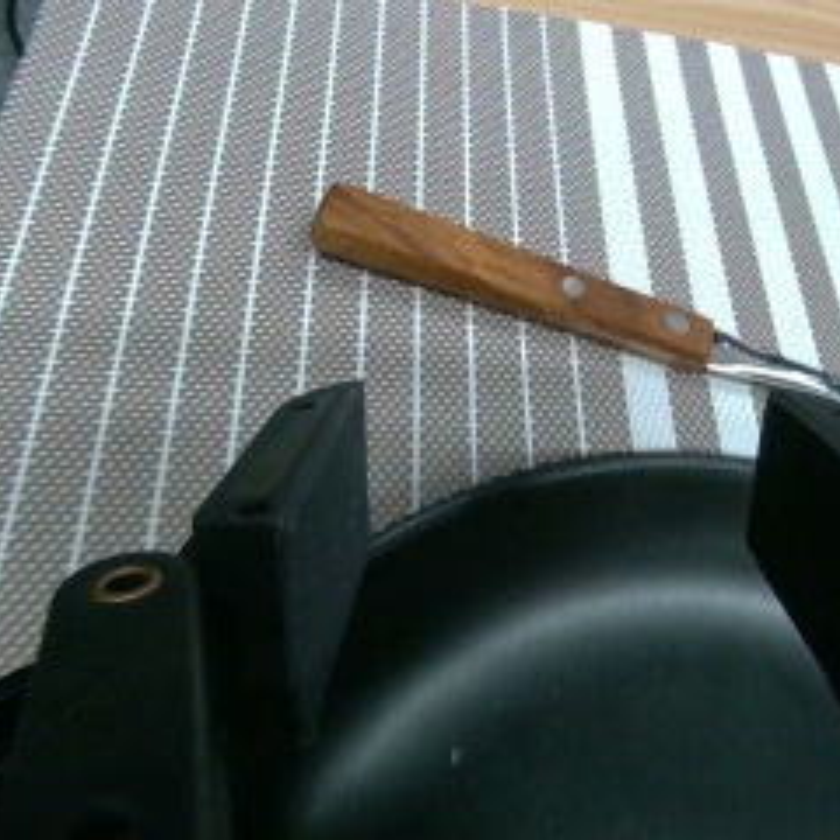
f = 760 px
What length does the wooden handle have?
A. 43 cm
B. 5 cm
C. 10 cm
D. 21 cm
C. 10 cm
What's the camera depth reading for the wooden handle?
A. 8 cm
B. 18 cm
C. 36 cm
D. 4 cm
B. 18 cm
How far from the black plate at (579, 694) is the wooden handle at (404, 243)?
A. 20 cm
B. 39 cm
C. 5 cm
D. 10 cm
D. 10 cm
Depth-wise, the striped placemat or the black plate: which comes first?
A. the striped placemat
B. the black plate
B. the black plate
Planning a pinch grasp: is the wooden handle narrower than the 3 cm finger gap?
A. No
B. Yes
B. Yes
